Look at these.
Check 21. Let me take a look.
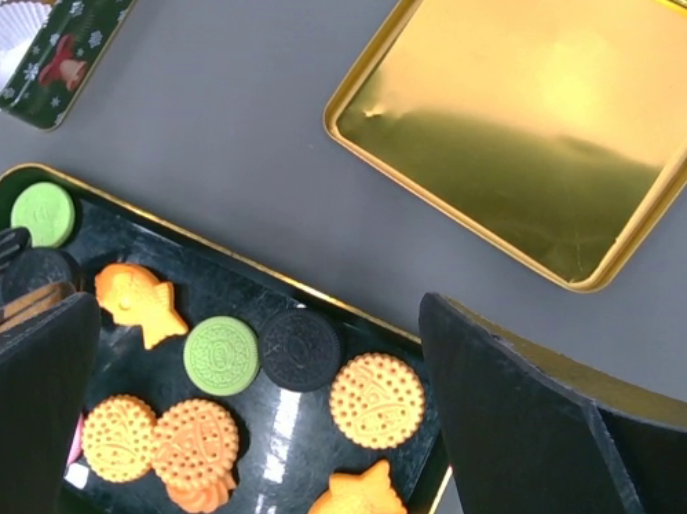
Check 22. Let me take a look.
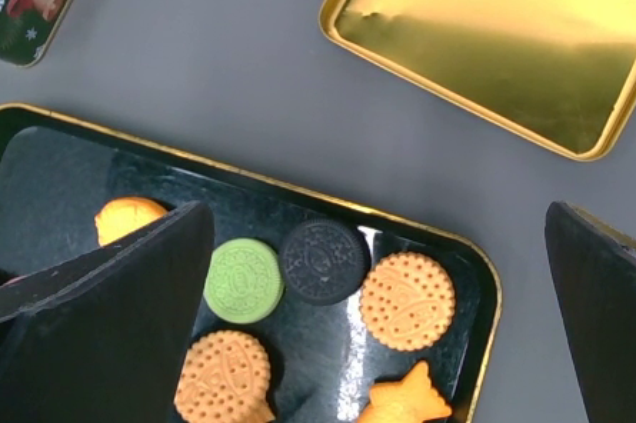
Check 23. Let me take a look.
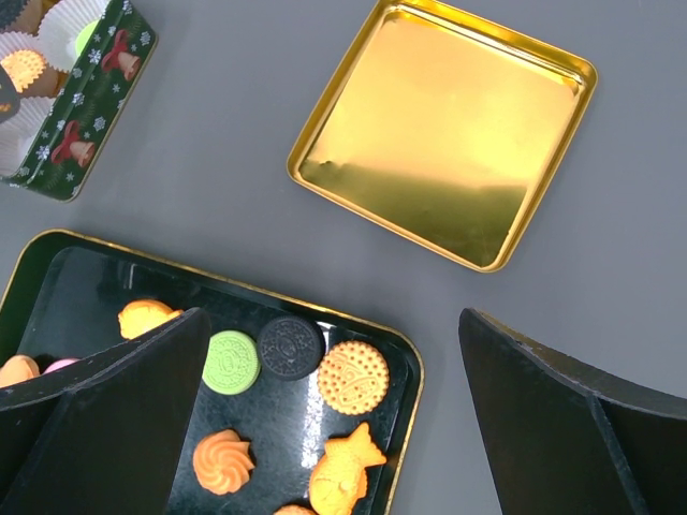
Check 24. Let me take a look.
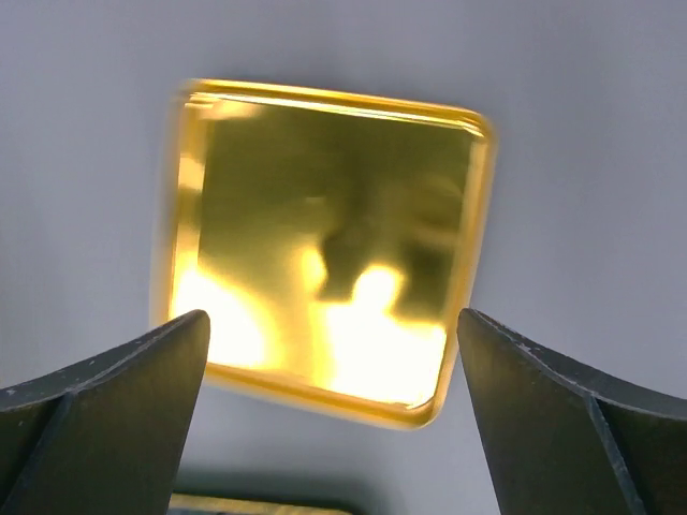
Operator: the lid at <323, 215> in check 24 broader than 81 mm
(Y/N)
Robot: Y.
